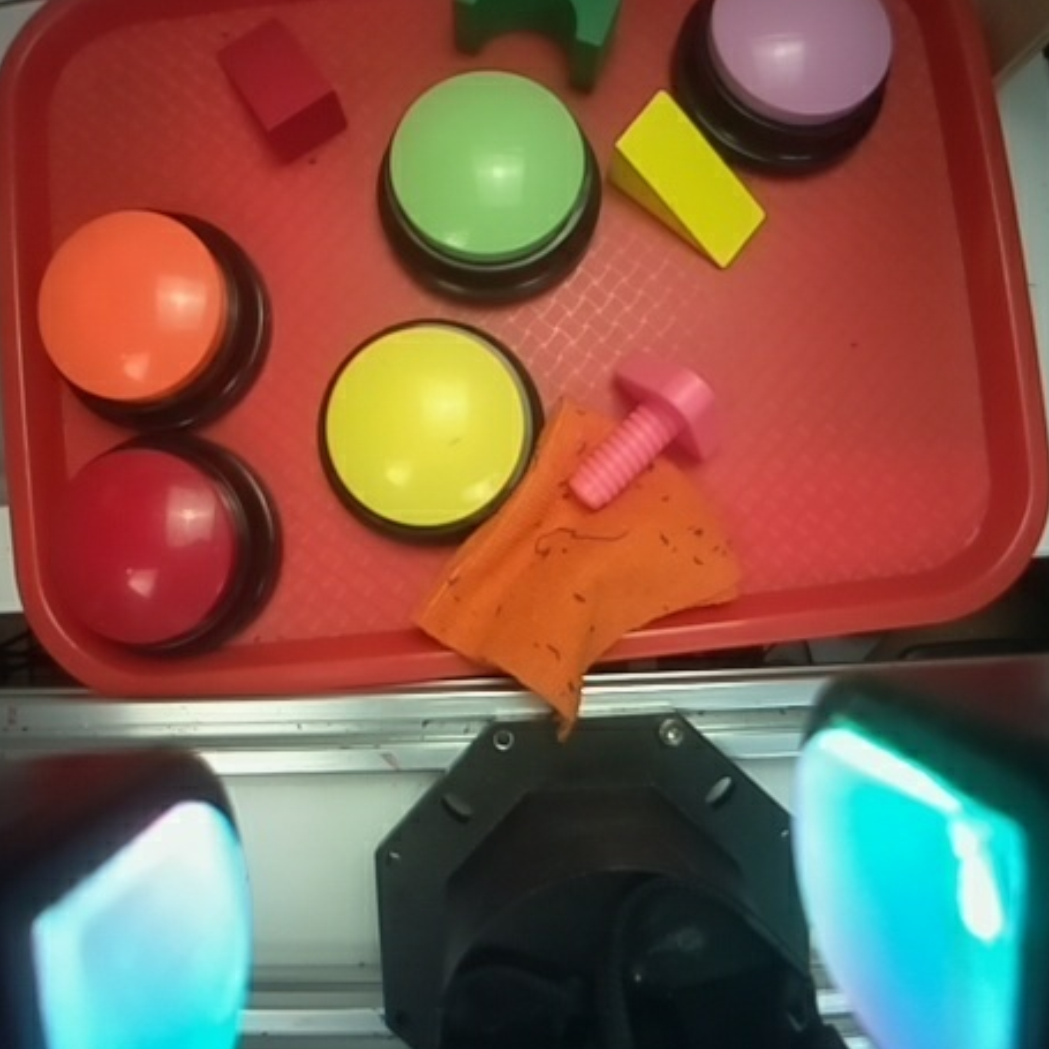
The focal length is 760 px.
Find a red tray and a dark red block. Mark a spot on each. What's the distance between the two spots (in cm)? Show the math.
Red tray: at (877, 480), depth ≈ 31.3 cm
Dark red block: at (268, 65), depth ≈ 29.5 cm
Offset in the image plane ≈ 29.9 cm
Depth offset = 31.3 − 29.5 = 1.8 cm
Straight-line distance = √(offset in the image plane² + depth offset²) = √(29.9² + 1.8²) = 30.0 cm
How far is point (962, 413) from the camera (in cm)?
31.6
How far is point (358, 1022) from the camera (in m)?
0.286
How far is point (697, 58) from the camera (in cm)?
29.2
